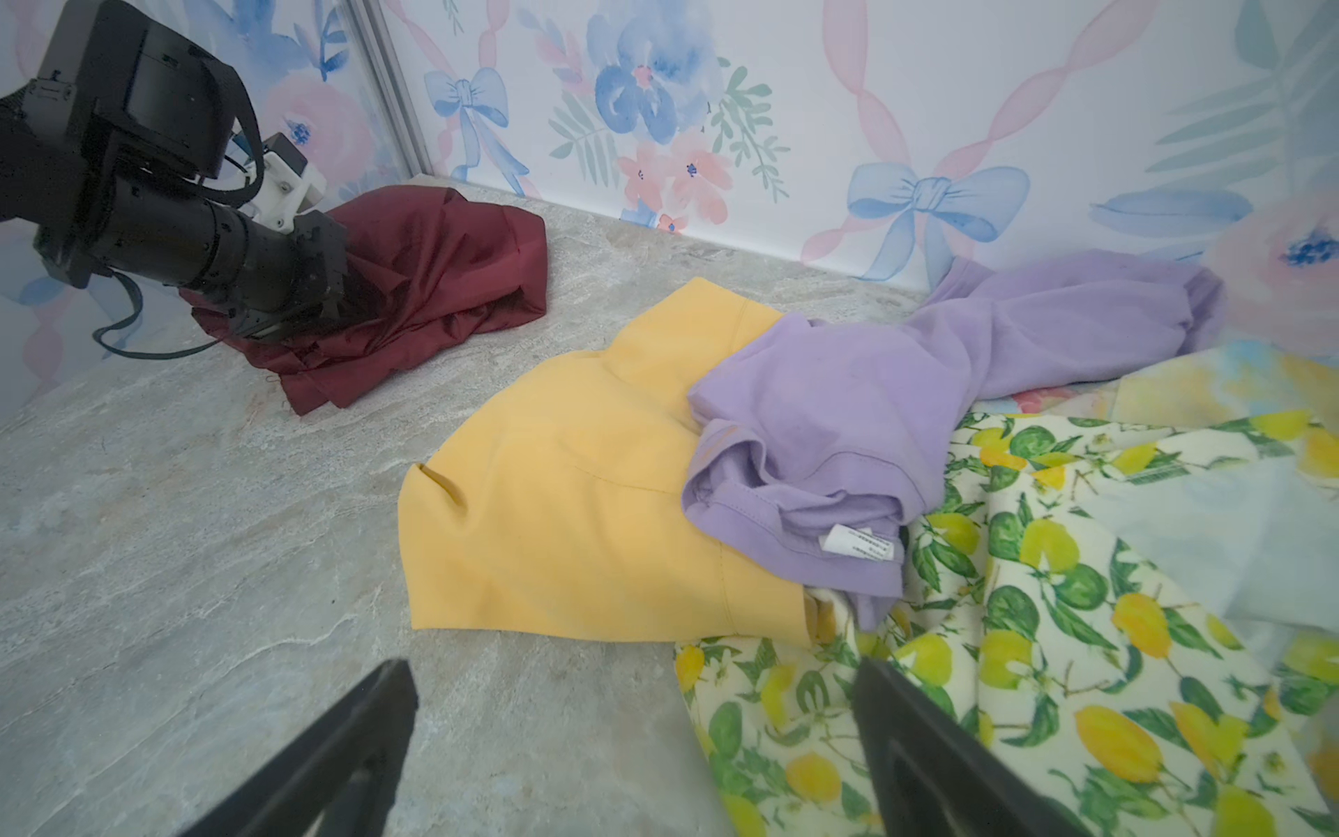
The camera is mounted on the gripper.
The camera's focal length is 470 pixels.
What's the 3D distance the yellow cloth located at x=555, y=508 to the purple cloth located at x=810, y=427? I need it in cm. 14.4
